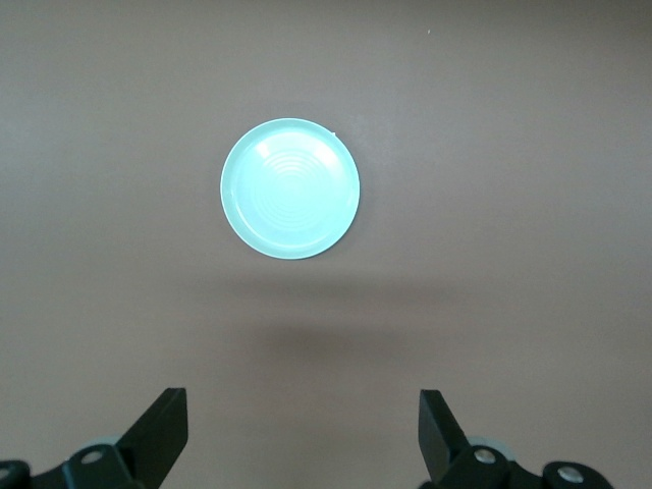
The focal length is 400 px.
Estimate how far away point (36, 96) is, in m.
0.53
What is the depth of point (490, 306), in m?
0.55
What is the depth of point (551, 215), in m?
0.53
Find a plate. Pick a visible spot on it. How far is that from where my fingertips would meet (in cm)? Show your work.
Where the fingertips would meet: at (304, 398), depth: about 16.4 cm
Plate: at (290, 182), depth: about 53.4 cm
Forward = object depth - fingertip depth = 53.4 - 16.4 = 37.0 cm
Right of the fingertips: about -4.1 cm
Down from the fingertips: about -15.1 cm
Total distance = sqrt(forward^2 + right^2 + down^2) = sqrt(37.0^2 + (-4.1)^2 + (-15.1)^2) = 40.2 cm
